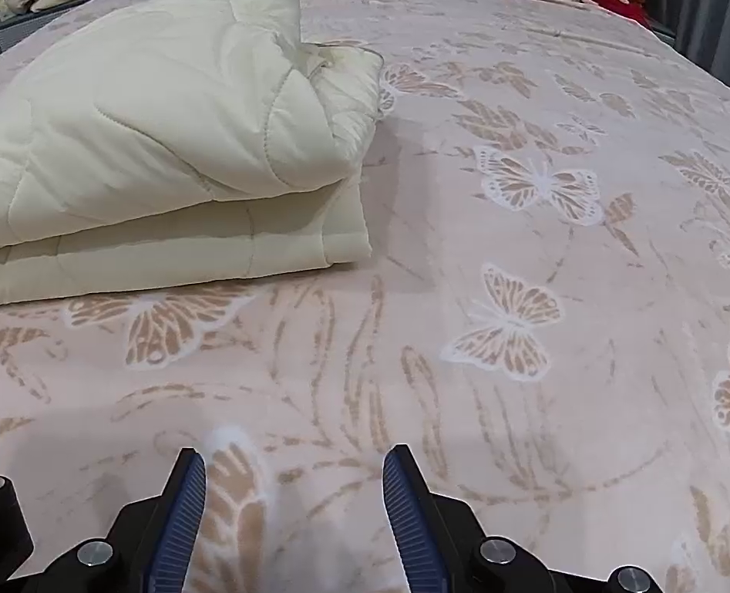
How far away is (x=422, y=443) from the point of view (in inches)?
7.79

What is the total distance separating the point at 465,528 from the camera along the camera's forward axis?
0.282 feet

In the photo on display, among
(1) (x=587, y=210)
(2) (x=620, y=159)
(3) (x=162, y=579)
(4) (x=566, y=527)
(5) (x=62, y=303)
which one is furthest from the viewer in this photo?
(2) (x=620, y=159)

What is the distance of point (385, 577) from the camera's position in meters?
0.156

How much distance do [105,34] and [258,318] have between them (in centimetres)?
20.5

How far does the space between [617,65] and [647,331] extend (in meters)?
0.680

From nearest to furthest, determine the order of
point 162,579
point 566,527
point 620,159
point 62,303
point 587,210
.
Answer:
point 162,579 → point 566,527 → point 62,303 → point 587,210 → point 620,159

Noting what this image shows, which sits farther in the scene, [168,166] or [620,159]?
[620,159]

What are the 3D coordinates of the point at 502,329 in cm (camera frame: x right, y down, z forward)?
(7.3, 1.6, 24.5)

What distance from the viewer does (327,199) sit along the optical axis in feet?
0.808

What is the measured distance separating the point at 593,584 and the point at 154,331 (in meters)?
0.226

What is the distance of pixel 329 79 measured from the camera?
262 millimetres

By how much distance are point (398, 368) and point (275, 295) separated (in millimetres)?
78

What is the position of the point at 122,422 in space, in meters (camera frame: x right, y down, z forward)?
(-0.110, 0.057, 0.194)

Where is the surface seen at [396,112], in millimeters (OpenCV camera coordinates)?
(33, -169, 420)

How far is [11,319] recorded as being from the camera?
23.2cm

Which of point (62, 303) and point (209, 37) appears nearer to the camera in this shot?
point (209, 37)

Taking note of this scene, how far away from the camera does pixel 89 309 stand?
9.49 inches

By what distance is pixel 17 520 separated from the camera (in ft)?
0.264

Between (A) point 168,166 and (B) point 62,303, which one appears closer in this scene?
(A) point 168,166

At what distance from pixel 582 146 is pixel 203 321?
14.67 inches

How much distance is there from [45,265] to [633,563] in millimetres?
336

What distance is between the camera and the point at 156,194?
0.663 feet
